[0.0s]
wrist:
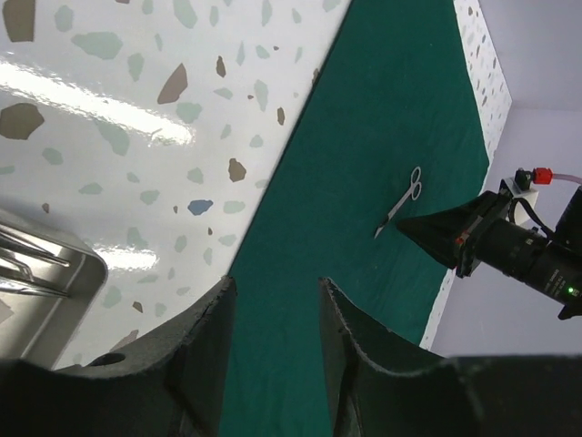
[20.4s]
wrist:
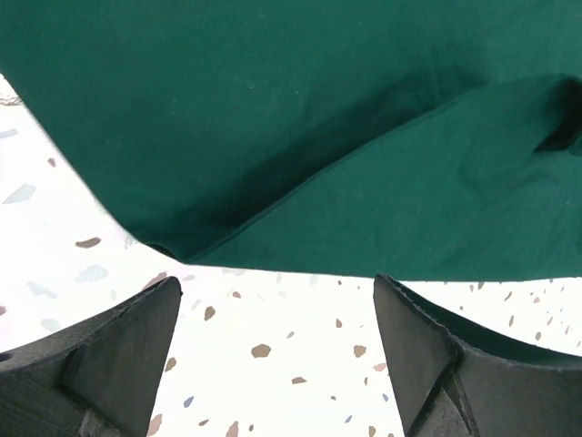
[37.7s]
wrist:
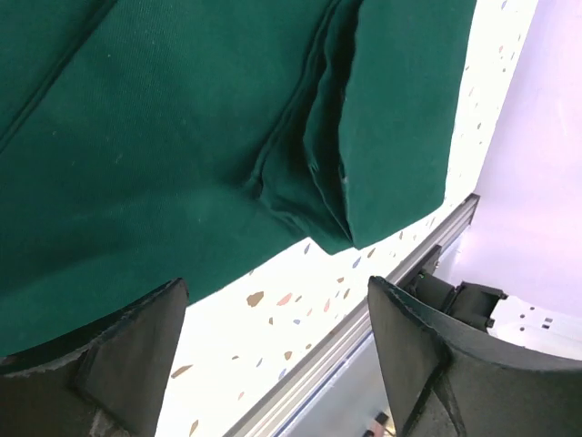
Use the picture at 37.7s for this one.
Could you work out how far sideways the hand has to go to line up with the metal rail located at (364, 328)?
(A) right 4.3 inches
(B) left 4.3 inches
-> (A)
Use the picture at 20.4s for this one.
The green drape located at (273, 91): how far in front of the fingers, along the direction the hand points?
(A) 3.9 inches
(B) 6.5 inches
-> (B)
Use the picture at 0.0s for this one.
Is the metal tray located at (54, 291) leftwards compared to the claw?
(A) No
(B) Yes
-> (B)
